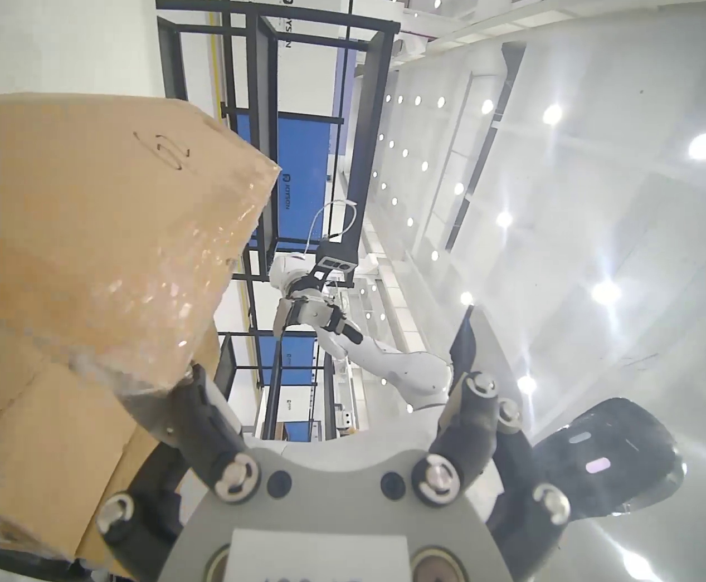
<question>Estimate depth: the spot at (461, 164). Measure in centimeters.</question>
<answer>About 556.0cm.</answer>
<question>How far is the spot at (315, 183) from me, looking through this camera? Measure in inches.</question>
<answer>About 112.4in from the camera.</answer>
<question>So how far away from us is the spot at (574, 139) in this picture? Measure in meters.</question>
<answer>It's about 3.921m away.</answer>
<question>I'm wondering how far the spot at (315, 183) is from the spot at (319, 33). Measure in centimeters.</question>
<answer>About 123.3cm.</answer>
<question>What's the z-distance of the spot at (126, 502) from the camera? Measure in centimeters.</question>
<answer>Close to 6.2cm.</answer>
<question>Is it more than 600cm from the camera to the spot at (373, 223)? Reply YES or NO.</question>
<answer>YES</answer>
